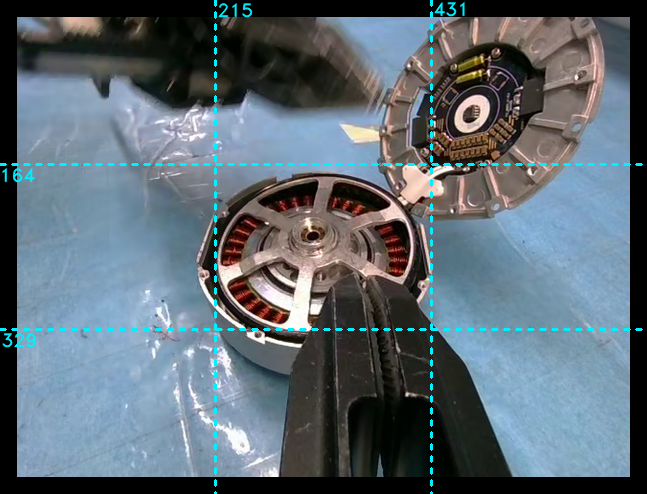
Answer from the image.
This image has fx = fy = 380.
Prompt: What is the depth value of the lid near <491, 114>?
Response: About 14.0 centimetres

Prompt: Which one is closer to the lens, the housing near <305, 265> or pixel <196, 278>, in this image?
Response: The housing near <305, 265>

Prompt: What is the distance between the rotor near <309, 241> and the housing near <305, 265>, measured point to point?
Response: About 1.2 centimetres

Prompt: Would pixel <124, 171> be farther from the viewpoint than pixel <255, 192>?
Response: Yes

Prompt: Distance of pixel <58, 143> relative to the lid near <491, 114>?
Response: About 26.2 centimetres

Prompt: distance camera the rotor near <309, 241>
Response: About 14.6 centimetres

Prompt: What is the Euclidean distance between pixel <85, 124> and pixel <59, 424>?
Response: About 21.2 centimetres

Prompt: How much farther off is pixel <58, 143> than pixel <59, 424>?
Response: About 11.1 centimetres

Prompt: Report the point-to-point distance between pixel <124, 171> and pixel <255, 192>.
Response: About 11.4 centimetres

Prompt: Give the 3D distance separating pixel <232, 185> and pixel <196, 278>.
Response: About 7.0 centimetres

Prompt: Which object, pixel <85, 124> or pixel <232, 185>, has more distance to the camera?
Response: Pixel <85, 124>

